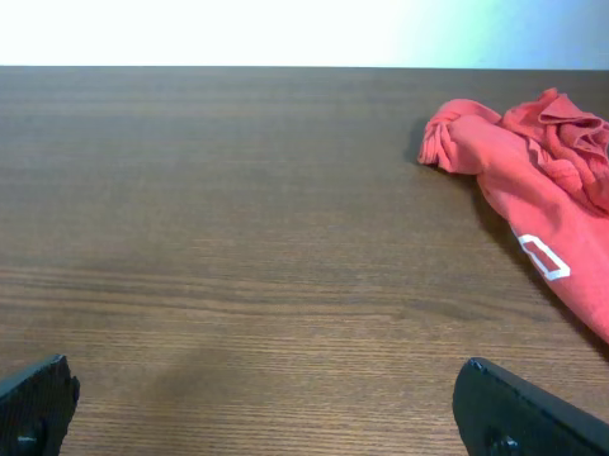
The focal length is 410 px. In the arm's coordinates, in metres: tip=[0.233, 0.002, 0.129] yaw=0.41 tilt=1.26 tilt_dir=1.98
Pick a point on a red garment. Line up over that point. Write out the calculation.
Red garment: pixel (572, 234)
Going straight down, the gripper lands: below the picture
Offset right in the picture: about 0.213 m
Offset up in the picture: about 0.159 m
Picture right, in the arm's axes = (cos(yaw), sin(yaw)) = (cos(0.41), sin(0.41)) = (0.917, 0.399)
Picture up, in the arm's axes = (-sin(yaw), cos(yaw)) = (-0.399, 0.917)
Move = offset right * picture right + offset up * picture up = 0.213 * (0.917, 0.399) + 0.159 * (-0.399, 0.917) = (0.132, 0.231) m
Goal = tip + move = (0.233, 0.002) + (0.132, 0.231) = (0.365, 0.233) m
Length of the move = sqrt(0.132^2 + 0.231^2) = 0.266 m
Already lined up (within 0.02 m)? 0.266 >= 0.02, so no
